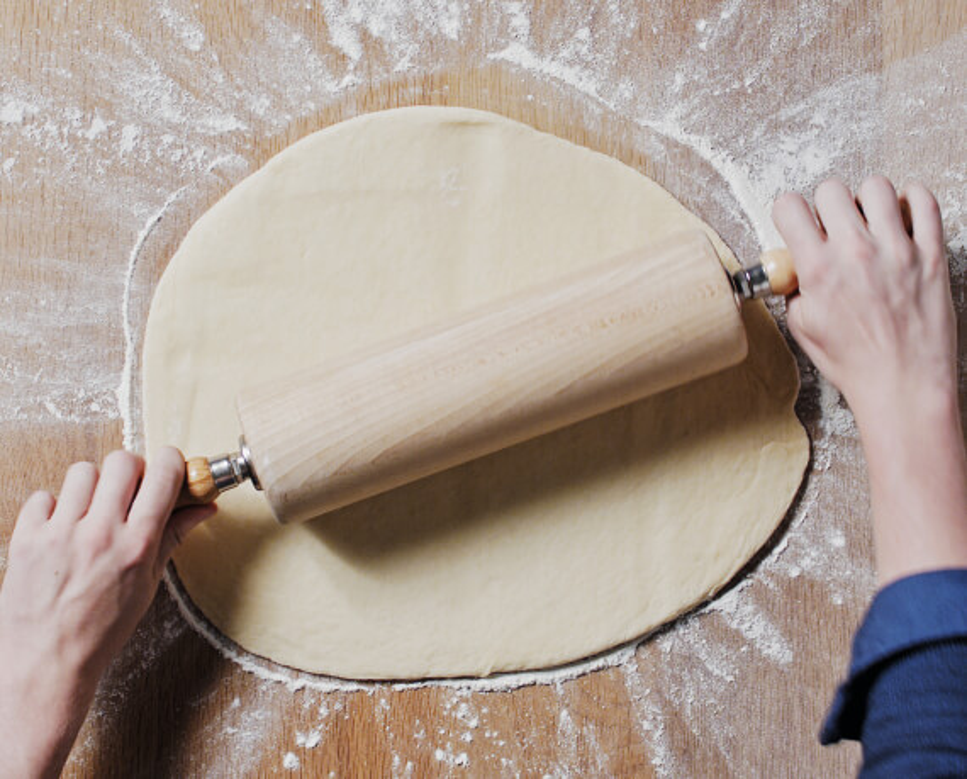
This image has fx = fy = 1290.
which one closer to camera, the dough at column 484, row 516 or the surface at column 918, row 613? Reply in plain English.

The surface at column 918, row 613.

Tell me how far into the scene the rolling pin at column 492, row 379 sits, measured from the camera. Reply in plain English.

Looks like 68.6 cm.

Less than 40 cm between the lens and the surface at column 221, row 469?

no

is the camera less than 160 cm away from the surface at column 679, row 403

yes

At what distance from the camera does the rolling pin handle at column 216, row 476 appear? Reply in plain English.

Looks like 70.9 cm.

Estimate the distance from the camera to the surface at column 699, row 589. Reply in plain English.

Roughly 76.6 cm from the viewpoint.

